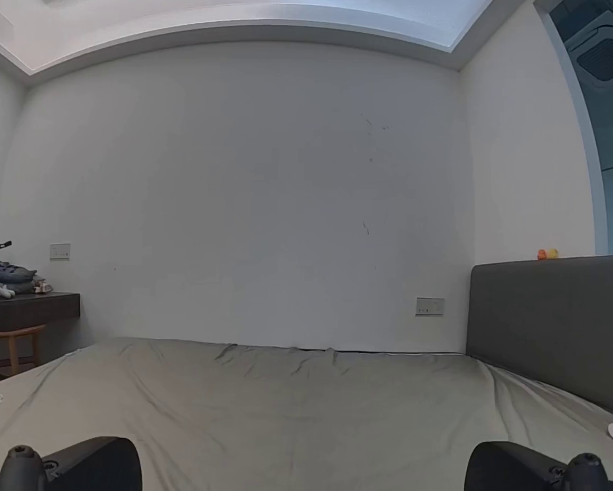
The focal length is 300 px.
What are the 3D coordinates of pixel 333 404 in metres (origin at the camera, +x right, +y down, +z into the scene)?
(0.079, 0.451, 0.774)

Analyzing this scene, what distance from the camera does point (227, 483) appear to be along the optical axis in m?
0.386

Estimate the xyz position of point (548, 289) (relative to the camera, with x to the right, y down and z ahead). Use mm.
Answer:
(961, 130, 934)

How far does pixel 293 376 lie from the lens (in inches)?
40.52

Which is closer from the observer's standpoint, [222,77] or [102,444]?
[102,444]

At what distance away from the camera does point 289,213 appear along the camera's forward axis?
154.7 cm

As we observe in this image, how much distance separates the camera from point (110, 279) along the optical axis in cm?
144.0

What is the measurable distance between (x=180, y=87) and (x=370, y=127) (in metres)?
1.154

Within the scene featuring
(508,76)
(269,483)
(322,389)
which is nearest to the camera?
(269,483)

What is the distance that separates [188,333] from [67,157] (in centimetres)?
140.6

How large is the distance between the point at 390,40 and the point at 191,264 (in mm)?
1812

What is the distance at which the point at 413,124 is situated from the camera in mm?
1669

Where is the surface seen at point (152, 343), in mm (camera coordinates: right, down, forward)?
(-773, 463, 1316)

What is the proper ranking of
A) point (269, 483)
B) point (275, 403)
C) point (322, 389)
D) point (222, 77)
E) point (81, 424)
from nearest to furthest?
point (269, 483) → point (81, 424) → point (275, 403) → point (322, 389) → point (222, 77)

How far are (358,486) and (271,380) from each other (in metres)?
0.611

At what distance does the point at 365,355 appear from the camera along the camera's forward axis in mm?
1388

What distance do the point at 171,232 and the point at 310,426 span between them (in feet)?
4.051

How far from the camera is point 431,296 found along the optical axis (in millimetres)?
1546

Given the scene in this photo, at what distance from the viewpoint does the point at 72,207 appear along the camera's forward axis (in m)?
1.469

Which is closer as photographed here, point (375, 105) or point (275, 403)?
point (275, 403)

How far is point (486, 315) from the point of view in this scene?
133.7cm

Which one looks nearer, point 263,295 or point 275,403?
point 275,403

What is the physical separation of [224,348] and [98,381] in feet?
2.156
